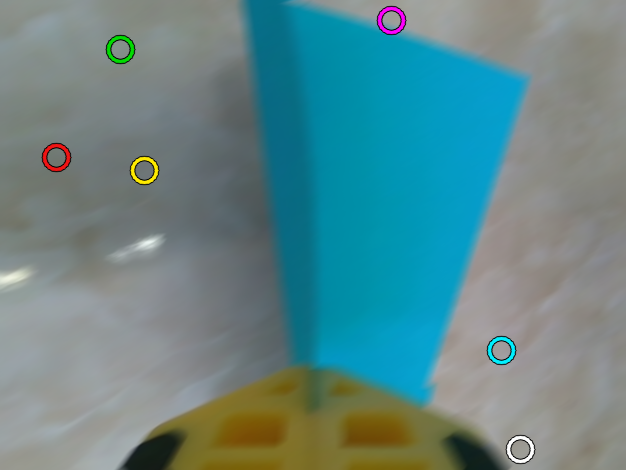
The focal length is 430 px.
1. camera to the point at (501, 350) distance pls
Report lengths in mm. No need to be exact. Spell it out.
two hundred twenty-six millimetres
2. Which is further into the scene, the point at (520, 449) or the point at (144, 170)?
the point at (520, 449)
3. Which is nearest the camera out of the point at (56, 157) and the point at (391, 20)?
the point at (56, 157)
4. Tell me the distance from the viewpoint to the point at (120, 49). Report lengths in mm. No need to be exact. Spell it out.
one hundred thirty-four millimetres
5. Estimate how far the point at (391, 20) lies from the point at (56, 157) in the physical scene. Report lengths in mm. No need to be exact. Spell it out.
one hundred forty-three millimetres
